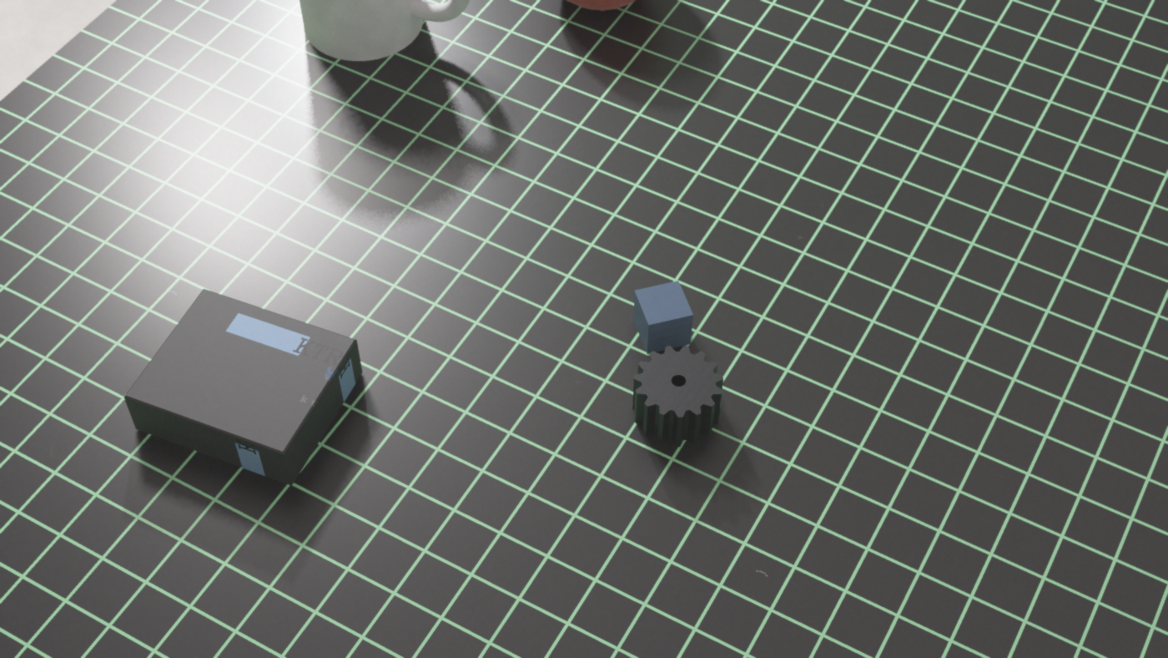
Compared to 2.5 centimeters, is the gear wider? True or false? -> true
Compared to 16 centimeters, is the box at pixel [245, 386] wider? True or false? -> false
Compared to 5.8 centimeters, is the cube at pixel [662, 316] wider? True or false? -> false
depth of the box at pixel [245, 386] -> 72.1 centimeters
